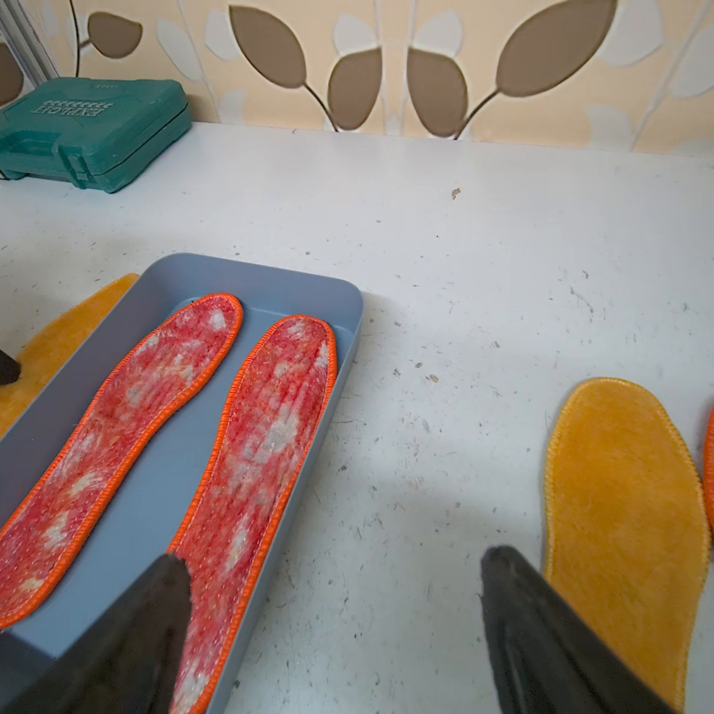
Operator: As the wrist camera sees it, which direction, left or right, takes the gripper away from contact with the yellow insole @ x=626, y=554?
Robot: Left.
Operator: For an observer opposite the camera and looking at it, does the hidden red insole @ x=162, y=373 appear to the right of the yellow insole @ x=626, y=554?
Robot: Yes.
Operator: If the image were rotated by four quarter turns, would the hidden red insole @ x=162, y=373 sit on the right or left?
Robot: Left.
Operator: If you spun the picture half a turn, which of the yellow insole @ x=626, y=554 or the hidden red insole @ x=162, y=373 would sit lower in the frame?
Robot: The hidden red insole.
